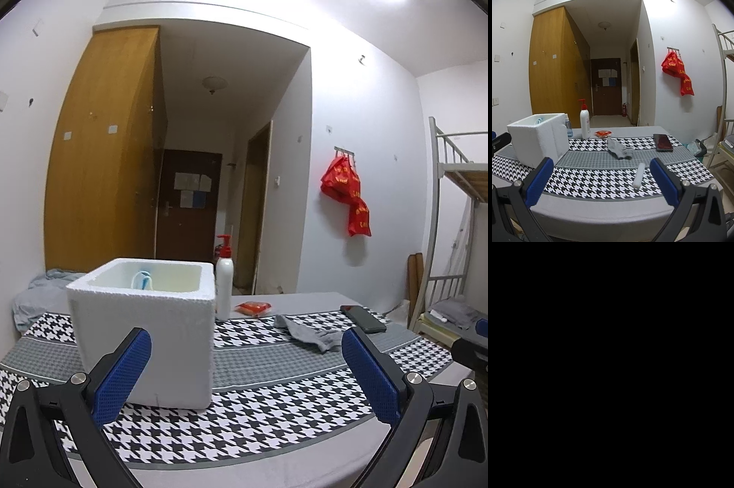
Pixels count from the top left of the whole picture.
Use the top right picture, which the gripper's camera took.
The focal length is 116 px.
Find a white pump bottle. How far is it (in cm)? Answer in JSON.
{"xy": [585, 122], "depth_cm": 56.3}
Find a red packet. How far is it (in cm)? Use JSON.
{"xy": [602, 133], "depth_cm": 59.4}
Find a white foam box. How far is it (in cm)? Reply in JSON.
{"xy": [539, 138], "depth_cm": 30.0}
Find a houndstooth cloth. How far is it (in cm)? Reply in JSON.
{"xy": [593, 179], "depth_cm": 31.5}
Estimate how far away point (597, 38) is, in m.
2.88
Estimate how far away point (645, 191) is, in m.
0.25
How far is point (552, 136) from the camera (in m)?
0.36
